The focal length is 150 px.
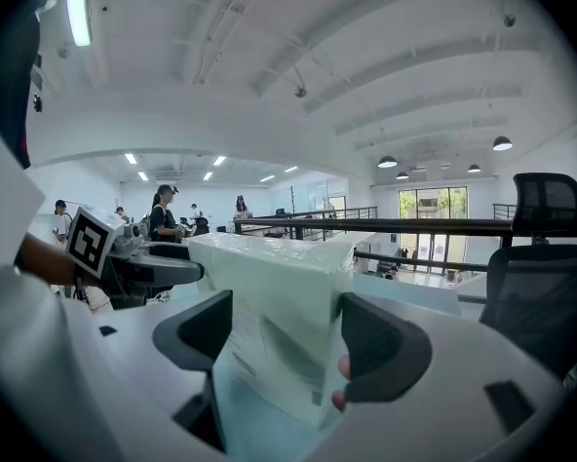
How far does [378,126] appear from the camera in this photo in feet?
11.22

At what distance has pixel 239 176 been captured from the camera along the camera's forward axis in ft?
19.64

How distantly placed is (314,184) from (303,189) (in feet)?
1.64

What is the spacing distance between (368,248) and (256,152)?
24.777 feet

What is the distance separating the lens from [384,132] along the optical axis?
3619 mm

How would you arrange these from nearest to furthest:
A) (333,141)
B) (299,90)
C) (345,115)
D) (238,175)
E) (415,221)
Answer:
(415,221)
(299,90)
(345,115)
(333,141)
(238,175)

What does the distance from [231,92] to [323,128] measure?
285.0 cm

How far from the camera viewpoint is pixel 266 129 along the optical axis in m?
2.62

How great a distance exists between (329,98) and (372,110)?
142.1cm

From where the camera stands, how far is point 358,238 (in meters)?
5.46

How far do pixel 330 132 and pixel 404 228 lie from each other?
468.1 centimetres

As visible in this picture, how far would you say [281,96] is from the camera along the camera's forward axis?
8.140ft

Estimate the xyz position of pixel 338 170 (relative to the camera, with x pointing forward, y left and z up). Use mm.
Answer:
(4360, -1634, 1955)

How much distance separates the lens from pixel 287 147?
3.00m

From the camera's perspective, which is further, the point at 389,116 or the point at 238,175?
the point at 238,175

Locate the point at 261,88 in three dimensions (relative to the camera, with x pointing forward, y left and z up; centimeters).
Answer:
(211.5, 52.5, 281.2)

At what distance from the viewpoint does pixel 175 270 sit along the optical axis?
140mm

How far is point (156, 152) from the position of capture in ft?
5.17

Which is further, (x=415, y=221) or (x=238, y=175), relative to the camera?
(x=238, y=175)

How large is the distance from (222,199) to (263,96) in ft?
15.84

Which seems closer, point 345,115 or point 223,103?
point 223,103

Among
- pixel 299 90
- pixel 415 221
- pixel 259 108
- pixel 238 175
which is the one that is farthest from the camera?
pixel 238 175

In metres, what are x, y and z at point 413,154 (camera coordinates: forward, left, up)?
(4.499, -5.222, 3.070)
